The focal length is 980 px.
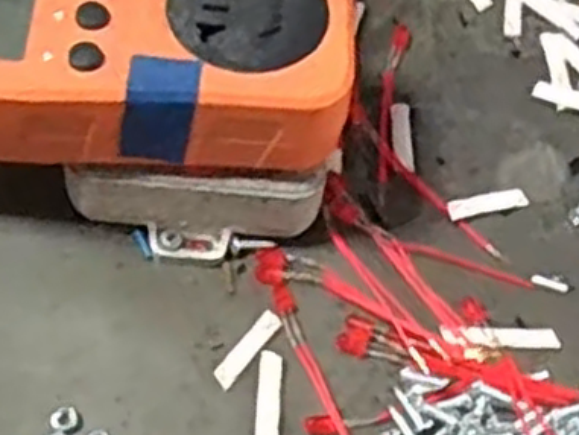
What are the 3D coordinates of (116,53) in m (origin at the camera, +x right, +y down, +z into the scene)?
(-0.044, -0.042, 0.249)

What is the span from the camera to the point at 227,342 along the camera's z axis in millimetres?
281

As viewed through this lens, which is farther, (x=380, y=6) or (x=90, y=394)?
(x=380, y=6)

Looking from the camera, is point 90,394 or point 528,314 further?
point 528,314

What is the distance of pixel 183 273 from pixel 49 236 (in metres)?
0.043

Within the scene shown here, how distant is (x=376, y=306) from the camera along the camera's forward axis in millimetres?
287

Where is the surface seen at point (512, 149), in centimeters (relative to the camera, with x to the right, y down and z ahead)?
(7.4, -2.2, 33.3)

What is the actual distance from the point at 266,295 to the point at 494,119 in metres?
0.106

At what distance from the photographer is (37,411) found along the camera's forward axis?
0.876ft

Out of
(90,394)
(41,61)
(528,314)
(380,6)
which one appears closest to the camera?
(41,61)

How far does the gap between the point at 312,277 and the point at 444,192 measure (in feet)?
0.181

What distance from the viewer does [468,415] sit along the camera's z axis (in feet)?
0.896

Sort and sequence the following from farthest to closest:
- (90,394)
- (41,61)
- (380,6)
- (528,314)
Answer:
(380,6) > (528,314) > (90,394) > (41,61)

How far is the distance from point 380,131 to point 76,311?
11.5 cm

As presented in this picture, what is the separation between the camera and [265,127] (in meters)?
0.256

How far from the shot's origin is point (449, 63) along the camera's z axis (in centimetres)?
35.0

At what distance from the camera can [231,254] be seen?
0.297 meters

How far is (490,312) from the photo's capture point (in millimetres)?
295

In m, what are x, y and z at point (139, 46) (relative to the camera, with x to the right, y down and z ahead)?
(-0.039, -0.044, 0.251)

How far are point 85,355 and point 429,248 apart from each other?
0.109 meters

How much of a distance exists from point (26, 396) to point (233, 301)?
0.213 feet

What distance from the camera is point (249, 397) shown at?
10.76 inches

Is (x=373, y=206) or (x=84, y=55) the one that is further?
(x=373, y=206)
